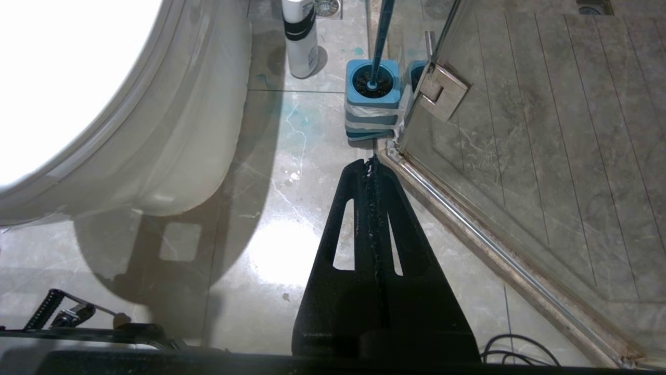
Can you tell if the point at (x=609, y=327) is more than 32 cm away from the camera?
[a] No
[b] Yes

[b]

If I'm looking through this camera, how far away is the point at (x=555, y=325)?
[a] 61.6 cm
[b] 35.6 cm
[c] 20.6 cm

[a]

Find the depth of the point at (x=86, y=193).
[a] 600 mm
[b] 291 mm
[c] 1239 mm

[b]

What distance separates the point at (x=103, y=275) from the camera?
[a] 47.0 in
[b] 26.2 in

[b]

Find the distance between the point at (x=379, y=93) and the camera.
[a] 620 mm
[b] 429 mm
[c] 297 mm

[a]

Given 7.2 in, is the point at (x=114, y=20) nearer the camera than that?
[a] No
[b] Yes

[a]

